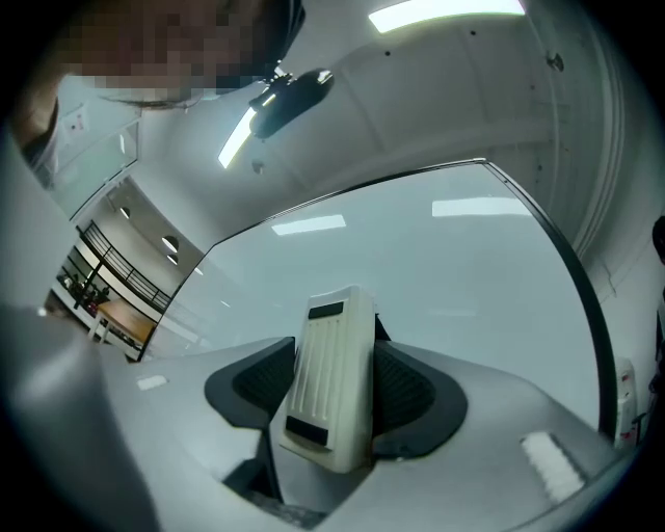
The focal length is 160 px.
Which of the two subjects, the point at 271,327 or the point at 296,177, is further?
the point at 296,177

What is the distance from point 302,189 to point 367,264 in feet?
9.160

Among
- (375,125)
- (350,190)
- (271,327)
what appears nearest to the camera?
(271,327)

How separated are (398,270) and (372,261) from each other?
3.3 cm

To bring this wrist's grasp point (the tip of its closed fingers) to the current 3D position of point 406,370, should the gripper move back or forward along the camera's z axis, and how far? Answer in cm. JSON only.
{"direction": "back", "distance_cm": 3.5}

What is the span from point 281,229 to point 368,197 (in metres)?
0.227

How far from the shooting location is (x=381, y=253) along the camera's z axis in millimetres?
171

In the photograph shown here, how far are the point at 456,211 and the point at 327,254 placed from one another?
17.5 cm

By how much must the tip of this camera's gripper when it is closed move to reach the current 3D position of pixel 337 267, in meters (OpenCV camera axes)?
(0.010, -0.048, 0.083)

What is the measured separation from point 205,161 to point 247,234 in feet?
7.809

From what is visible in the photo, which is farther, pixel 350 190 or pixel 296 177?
pixel 296 177

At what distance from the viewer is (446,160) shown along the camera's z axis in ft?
5.313

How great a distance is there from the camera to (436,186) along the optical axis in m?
0.206

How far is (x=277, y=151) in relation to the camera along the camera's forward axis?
1.949m

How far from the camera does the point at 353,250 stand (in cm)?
19.6

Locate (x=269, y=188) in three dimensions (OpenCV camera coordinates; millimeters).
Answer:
(-1012, -1171, 2211)

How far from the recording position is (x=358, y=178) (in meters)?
2.260

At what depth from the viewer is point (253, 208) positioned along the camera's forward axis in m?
2.363

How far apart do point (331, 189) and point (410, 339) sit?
2769mm

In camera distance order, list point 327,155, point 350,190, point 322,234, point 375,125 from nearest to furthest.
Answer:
point 322,234
point 350,190
point 375,125
point 327,155

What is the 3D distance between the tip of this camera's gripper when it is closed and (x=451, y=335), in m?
0.089

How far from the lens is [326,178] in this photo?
2359mm

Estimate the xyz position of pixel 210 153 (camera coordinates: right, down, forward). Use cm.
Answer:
(-172.9, -153.9, 157.1)

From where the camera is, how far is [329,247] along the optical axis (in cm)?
22.5

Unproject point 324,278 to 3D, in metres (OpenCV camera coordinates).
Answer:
(-0.012, 0.018, 0.185)

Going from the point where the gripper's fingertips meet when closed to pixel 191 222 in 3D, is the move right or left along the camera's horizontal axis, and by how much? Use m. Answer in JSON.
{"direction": "left", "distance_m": 2.444}

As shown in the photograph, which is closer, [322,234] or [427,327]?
[427,327]
